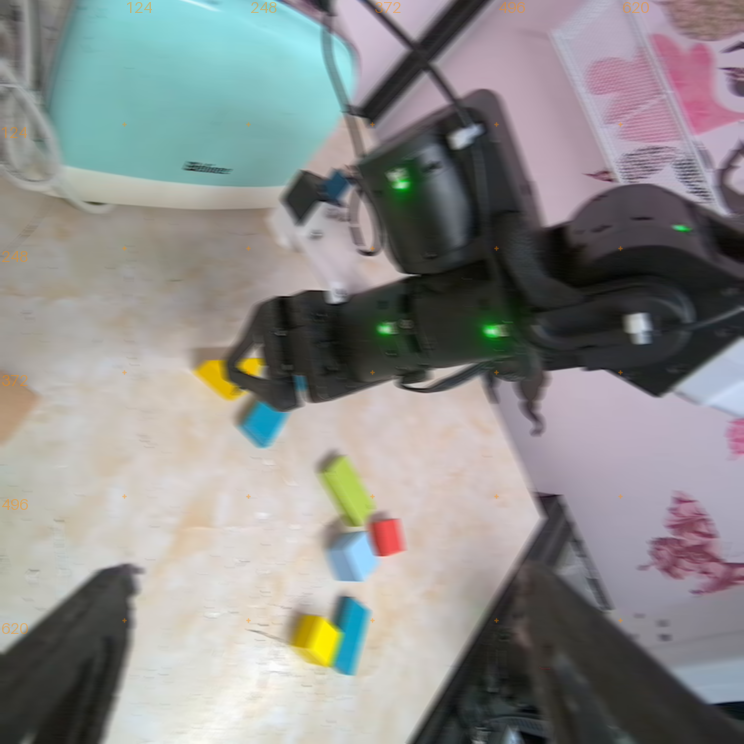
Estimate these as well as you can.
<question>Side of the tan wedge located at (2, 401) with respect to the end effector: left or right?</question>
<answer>Should be left.</answer>
